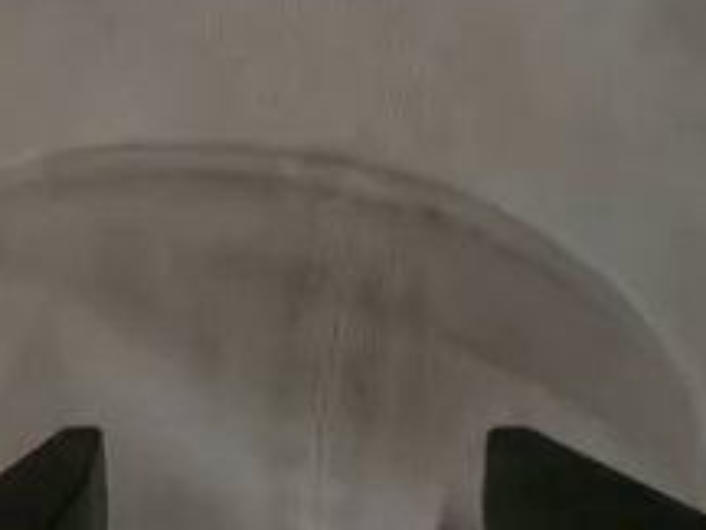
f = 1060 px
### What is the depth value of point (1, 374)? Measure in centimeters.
15.9

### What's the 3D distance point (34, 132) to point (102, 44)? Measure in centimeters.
1.7

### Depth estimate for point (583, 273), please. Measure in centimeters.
17.3

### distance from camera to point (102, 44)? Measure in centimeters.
15.9

